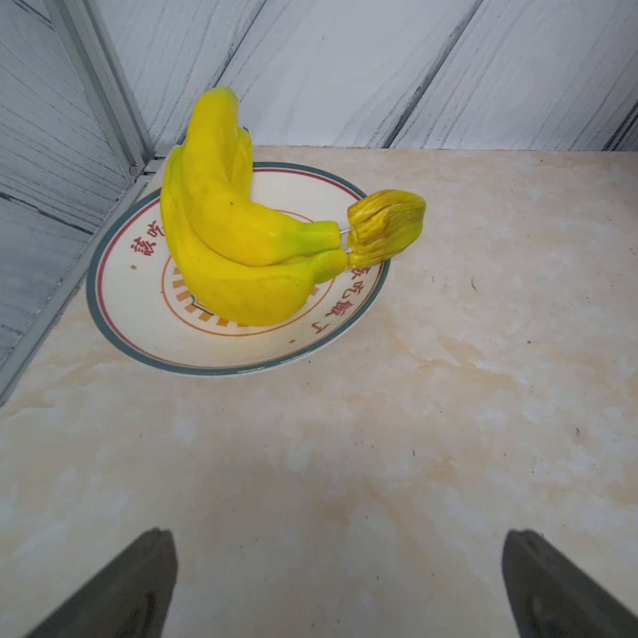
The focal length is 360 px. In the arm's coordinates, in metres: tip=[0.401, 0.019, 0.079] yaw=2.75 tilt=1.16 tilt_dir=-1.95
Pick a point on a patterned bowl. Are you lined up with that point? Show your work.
Patterned bowl: at (150, 315)
Where the gripper would land if lowered vertically: (329, 577)
Gap right in the image ≈ -0.109 m
Gap up in the image ≈ 0.126 m
Image right, in the arm's axes = (cos(yaw), sin(yaw)) = (cos(2.75), sin(2.75)) = (-0.924, 0.382)
Image up, in the arm's axes = (-sin(yaw), cos(yaw)) = (-0.382, -0.924)
Move = gap right × image right + gap up × image up = -0.109 × (-0.924, 0.382) + 0.126 × (-0.382, -0.924) = (0.053, -0.158) m
Goal = tip + move = (0.401, 0.019) + (0.053, -0.158) = (0.454, -0.139) m
Distance to move = √(0.053² + (-0.158)²) = 0.167 m
Lined up (within 0.02 m)? 0.167 ≥ 0.02, so no
